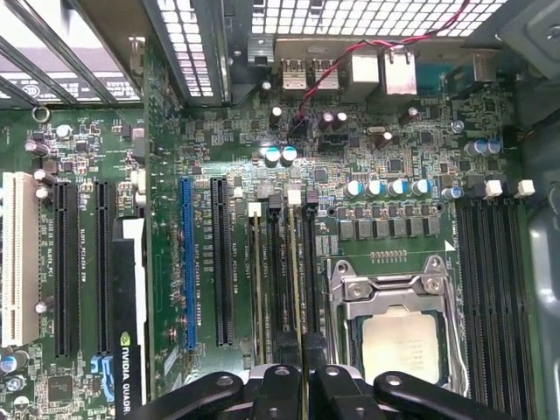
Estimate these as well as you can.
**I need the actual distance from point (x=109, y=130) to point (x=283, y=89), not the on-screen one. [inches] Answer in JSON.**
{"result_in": 3.9}

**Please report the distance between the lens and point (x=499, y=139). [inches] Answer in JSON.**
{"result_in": 8.5}

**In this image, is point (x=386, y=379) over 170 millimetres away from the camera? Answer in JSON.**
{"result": false}

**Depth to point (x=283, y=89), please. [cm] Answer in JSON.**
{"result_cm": 18.8}

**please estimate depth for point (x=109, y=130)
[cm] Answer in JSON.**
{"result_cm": 19.2}

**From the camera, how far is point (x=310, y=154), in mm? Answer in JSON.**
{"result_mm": 202}

